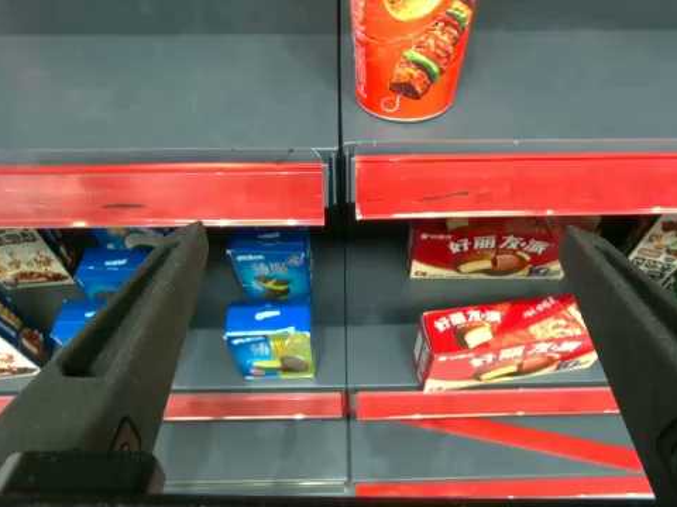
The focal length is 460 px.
In the real scene, the red can at [409, 57] and the surface at [44, 83] are separated by 26.1 centimeters, point to point.
In camera coordinates, the red can at [409, 57] has a depth of 26.9 centimeters.
The surface at [398, 458] sits 85.3 centimeters from the camera.
The estimated depth of the surface at [567, 169] from the camera is 30.1 centimeters.
